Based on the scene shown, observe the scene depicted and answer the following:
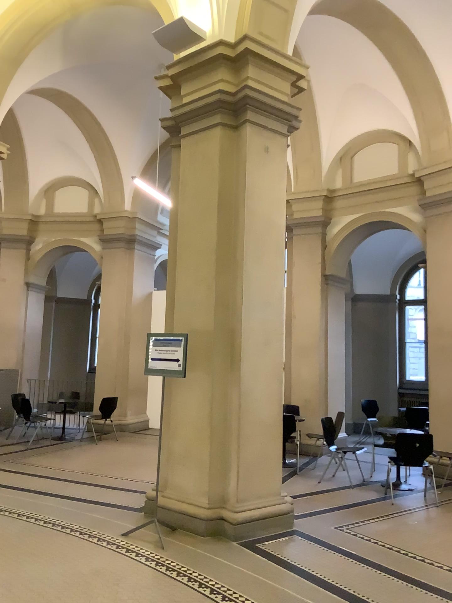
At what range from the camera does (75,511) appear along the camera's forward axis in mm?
4879

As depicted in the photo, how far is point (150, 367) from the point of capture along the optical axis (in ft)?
15.3

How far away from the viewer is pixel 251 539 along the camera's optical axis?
4.33 m

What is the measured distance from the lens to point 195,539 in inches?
170

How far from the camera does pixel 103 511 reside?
4898 mm

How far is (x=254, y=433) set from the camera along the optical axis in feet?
15.9

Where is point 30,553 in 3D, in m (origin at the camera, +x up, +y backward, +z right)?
(-1.99, -3.93, -1.54)

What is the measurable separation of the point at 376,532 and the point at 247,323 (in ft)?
7.45

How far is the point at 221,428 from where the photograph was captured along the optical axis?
4742 mm

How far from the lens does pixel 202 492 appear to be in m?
4.70

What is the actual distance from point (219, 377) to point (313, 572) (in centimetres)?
182

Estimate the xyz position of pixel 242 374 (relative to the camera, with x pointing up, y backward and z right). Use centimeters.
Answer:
(-72, -482, 15)

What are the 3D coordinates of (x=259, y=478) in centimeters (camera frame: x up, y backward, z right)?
(-171, -482, 31)

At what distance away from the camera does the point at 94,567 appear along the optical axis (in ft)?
12.2
